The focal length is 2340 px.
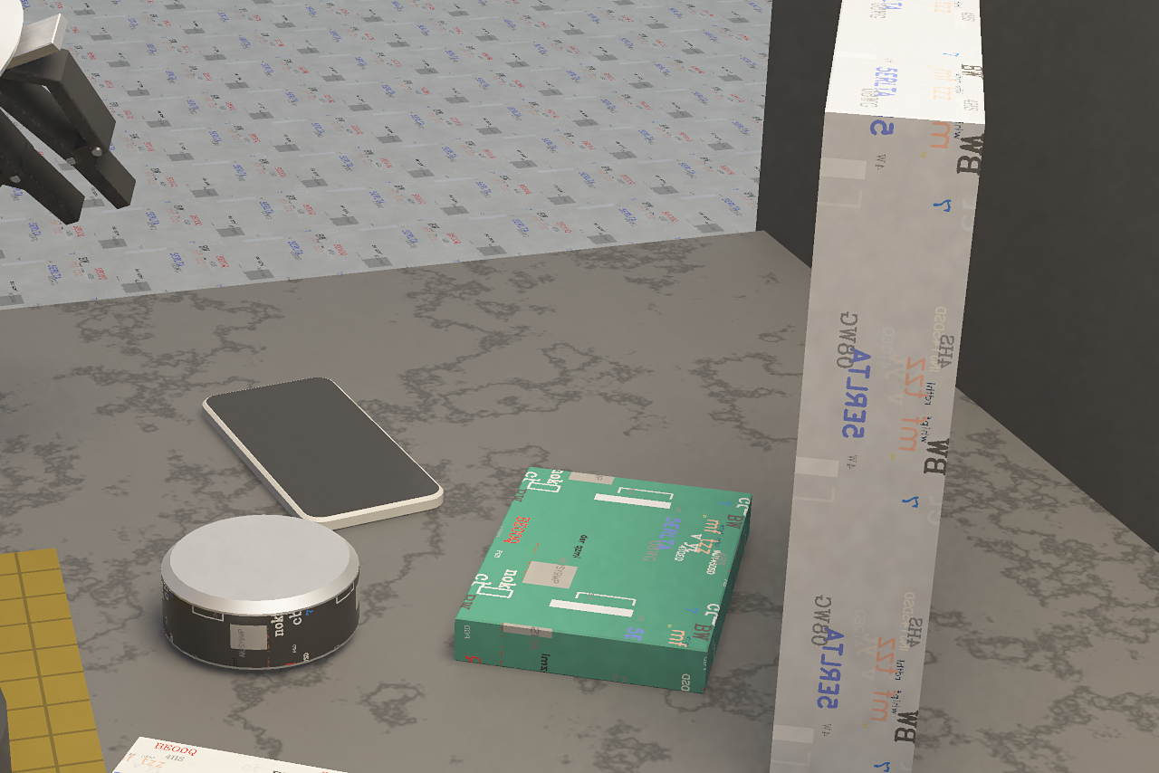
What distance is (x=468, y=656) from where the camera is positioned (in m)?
1.004

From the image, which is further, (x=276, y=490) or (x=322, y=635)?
(x=276, y=490)

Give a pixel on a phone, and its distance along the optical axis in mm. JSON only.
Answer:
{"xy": [321, 453], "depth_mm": 1164}

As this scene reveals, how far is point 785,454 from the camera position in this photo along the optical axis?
1.201 meters

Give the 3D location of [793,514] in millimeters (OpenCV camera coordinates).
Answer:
(79, 48, 870)

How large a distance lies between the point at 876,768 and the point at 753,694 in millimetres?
93

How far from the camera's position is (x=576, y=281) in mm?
1406

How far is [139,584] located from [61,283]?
2.579m

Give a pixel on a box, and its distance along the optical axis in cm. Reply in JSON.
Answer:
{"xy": [607, 580], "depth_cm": 103.1}

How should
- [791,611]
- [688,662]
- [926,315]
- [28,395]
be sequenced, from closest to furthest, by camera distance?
[926,315], [791,611], [688,662], [28,395]

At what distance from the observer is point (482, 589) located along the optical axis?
101.9 cm

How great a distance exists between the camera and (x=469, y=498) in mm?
1145

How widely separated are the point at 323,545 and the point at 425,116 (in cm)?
338.5

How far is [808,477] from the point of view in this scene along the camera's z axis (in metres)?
0.862

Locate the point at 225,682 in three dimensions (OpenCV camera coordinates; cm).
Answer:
(-14.8, 12.4, 98.4)

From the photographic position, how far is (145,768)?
0.924m

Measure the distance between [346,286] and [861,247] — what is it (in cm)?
61.0

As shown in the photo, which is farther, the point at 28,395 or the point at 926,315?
the point at 28,395

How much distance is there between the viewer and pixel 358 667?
99.9cm
